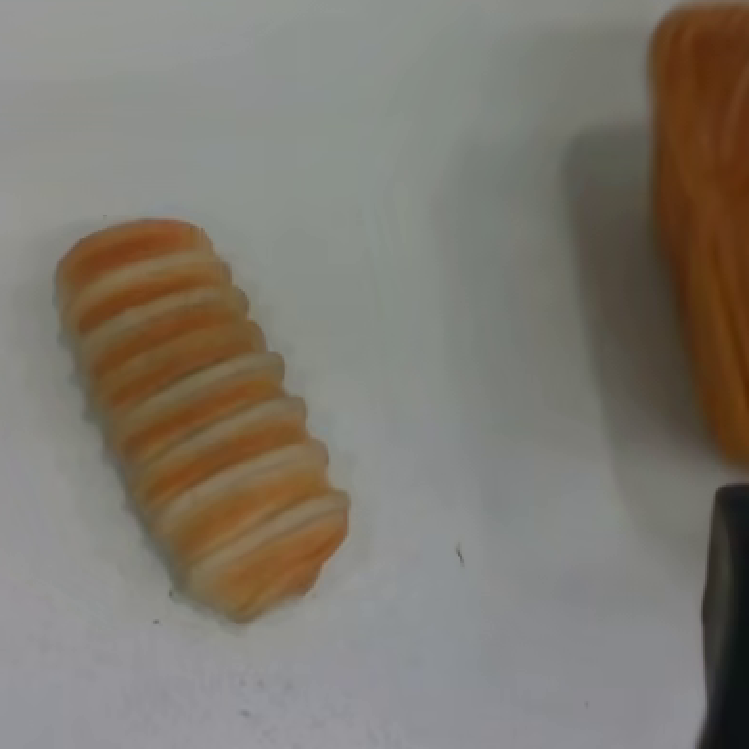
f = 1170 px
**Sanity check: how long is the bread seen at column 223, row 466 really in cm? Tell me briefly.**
Judging from the image, the bread seen at column 223, row 466 is about 14.3 cm long.

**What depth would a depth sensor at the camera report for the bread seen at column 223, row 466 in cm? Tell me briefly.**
The depth of the bread seen at column 223, row 466 is 38.2 cm.

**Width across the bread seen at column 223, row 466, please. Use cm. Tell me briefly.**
The width across the bread seen at column 223, row 466 works out to 6.1 cm.

